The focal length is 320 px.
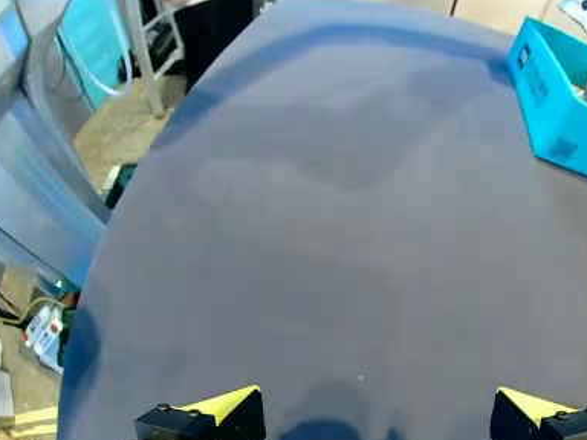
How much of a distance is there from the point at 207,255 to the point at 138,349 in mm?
144

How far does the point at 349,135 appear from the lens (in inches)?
18.42

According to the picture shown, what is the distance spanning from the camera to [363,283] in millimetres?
344

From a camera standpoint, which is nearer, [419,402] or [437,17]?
[419,402]

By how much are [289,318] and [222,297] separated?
8.4 centimetres

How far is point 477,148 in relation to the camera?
0.435 meters

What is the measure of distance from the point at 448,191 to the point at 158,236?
397 mm

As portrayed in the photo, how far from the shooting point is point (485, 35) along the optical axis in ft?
2.202

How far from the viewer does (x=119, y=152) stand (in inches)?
68.63

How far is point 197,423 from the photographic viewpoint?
0.074m

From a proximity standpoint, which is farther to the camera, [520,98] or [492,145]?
[520,98]

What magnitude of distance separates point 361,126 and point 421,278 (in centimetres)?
25.8

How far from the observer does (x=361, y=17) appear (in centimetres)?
72.1

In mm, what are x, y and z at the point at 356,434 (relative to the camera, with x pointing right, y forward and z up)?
(52, 260, -209)

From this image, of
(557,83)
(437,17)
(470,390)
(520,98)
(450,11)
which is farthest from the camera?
(450,11)

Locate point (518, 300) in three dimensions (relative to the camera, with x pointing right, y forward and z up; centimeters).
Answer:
(26.4, 30.4, -8.9)

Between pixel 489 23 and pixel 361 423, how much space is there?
7.283 feet

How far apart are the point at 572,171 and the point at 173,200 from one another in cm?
64.7

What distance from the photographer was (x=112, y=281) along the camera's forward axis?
39.1 centimetres

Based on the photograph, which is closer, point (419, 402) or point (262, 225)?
point (419, 402)

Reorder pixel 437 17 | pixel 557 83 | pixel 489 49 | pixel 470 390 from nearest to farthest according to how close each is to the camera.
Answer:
pixel 470 390
pixel 557 83
pixel 489 49
pixel 437 17

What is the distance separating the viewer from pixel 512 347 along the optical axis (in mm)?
276

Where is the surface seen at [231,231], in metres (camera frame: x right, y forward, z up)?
(-0.078, 0.402, -0.012)
